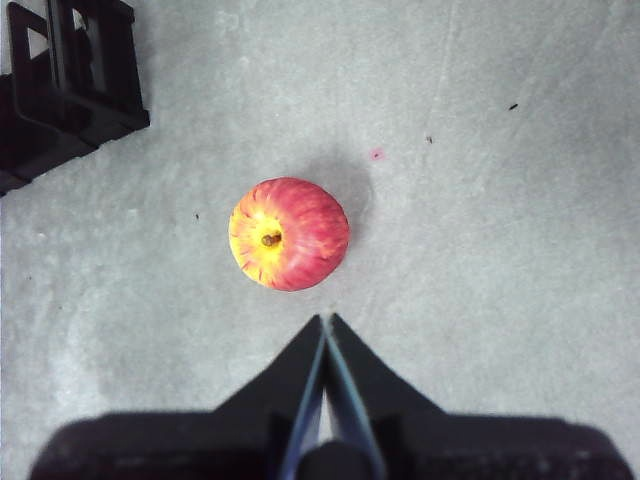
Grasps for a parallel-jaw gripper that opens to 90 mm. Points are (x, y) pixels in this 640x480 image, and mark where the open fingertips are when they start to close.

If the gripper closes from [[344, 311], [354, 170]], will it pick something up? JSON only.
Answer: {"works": false, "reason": "slips"}

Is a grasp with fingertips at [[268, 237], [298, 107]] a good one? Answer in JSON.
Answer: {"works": false, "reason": "finger_hits_object"}

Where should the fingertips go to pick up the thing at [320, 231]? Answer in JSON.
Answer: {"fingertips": [[283, 303], [306, 168]]}

